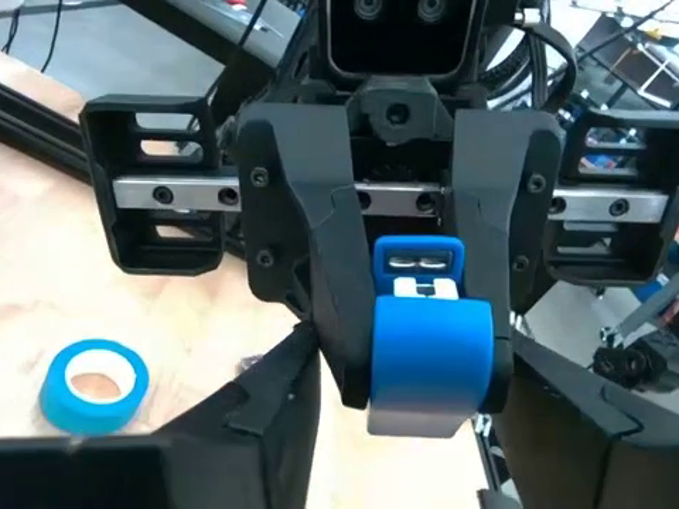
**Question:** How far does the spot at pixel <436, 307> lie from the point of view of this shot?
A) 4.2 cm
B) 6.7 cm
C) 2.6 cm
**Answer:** B

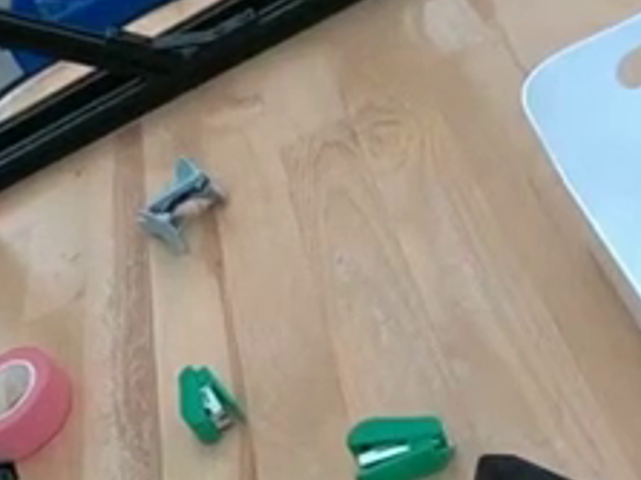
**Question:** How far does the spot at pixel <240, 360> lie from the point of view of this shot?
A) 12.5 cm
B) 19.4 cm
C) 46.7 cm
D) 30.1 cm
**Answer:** C

